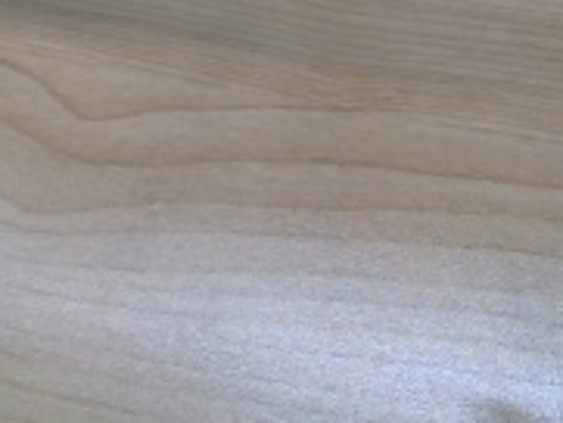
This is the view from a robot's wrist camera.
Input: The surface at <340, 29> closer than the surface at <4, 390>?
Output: no
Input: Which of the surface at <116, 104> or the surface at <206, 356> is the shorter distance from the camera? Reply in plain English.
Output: Pretty sure it's the surface at <206, 356>.
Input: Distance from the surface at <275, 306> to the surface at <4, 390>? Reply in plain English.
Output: Roughly 2.1 in.
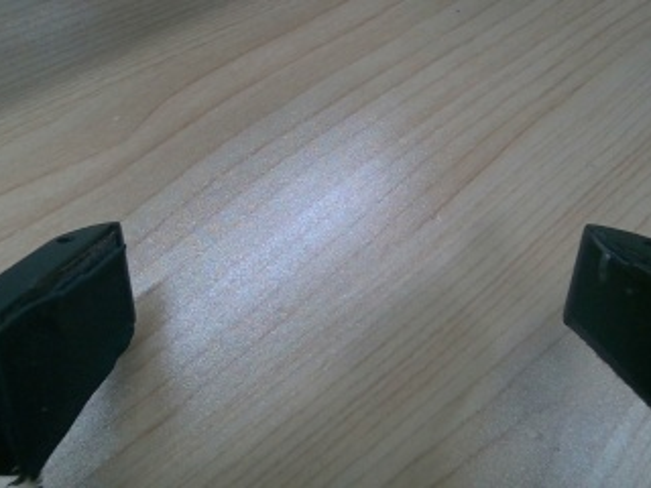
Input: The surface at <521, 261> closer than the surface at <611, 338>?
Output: no
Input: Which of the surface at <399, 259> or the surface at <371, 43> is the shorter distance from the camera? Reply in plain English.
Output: Pretty sure it's the surface at <399, 259>.
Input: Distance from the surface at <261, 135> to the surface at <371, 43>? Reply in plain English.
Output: Roughly 2.1 in.
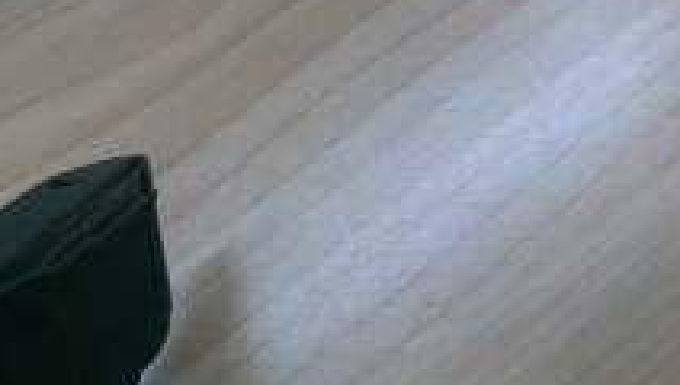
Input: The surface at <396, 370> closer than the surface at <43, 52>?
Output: yes
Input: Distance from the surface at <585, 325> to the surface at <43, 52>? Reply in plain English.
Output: Roughly 4.1 in.
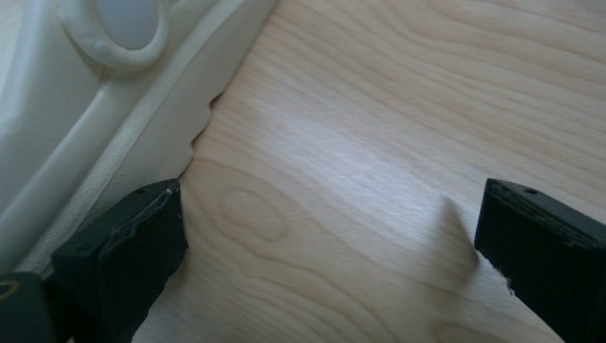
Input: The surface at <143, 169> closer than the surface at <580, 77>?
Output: yes
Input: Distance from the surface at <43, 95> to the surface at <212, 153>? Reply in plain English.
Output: Roughly 2.1 in.
